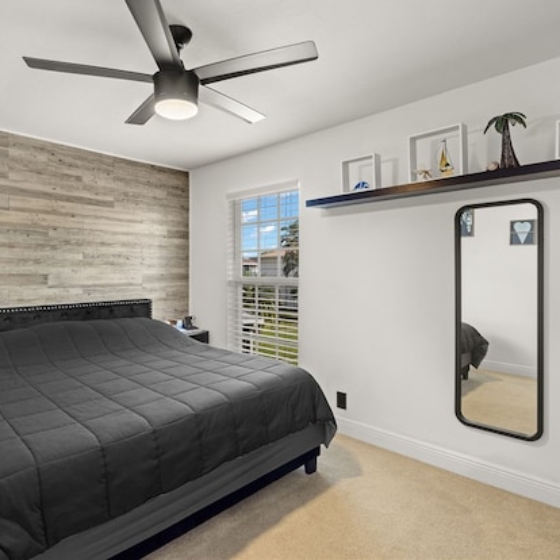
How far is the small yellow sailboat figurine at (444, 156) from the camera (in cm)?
269.7
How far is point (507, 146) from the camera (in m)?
2.385
